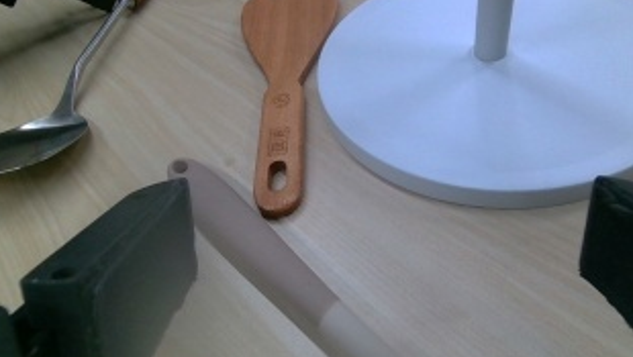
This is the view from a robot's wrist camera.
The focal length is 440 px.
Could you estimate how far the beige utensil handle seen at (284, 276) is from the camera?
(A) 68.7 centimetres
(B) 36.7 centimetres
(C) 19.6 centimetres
C
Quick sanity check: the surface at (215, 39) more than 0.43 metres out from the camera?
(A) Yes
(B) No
B
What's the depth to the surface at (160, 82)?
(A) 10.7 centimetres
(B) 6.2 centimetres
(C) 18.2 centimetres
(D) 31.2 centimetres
D
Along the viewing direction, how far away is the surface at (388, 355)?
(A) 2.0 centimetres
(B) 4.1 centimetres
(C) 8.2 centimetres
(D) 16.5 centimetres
D
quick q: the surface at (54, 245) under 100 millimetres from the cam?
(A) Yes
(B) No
B
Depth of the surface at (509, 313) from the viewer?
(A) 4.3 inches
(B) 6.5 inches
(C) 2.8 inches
B
